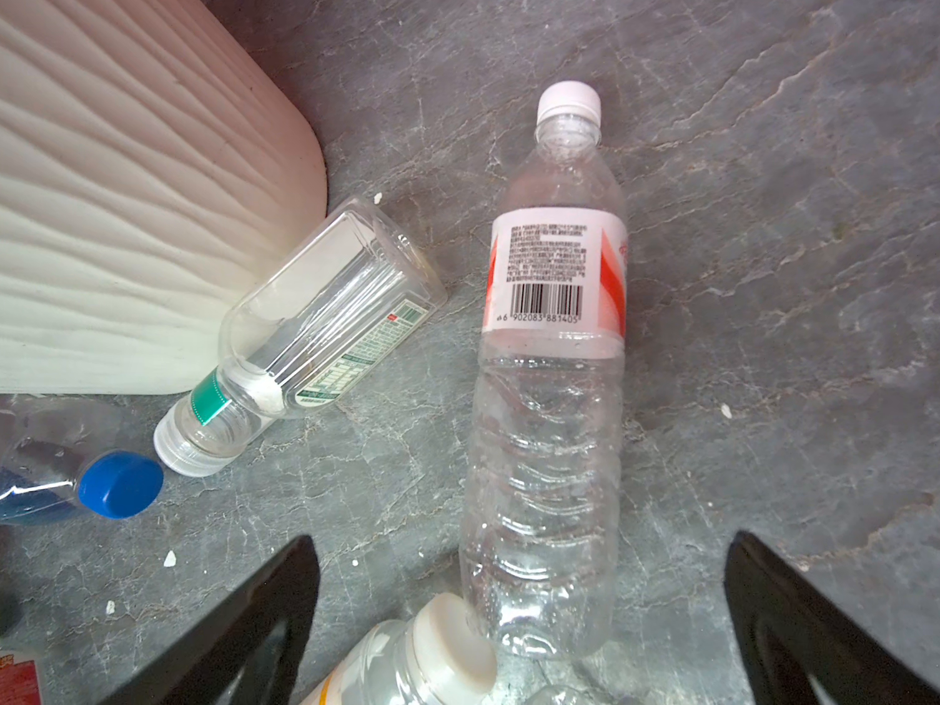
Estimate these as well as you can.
Query: To pass between the blue-capped bottle near column 30, row 459 and the white-capped bottle near column 542, row 484 without going around either, which side of the blue-capped bottle near column 30, row 459 should the fingers skim past, left or right?
Result: Right
Query: So that the arms' paths don't cross, which object should the right-hand arm in the image handle, the white-capped bottle near column 542, row 484 or the blue-capped bottle near column 30, row 459?
Result: The white-capped bottle
